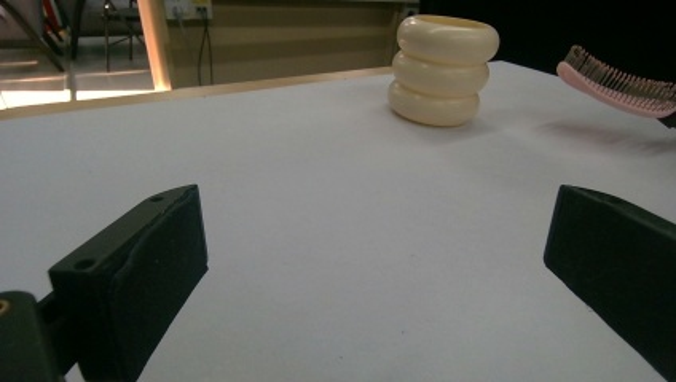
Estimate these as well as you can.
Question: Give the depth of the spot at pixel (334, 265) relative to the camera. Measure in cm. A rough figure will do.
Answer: 19

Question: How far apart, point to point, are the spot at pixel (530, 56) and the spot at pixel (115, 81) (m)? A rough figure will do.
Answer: 2.66

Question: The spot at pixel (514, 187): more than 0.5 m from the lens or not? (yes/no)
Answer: no

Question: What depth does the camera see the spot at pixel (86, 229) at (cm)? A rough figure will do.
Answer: 20

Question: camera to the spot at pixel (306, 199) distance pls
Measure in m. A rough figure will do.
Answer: 0.25

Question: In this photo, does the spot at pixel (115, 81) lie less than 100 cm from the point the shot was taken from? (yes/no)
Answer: no

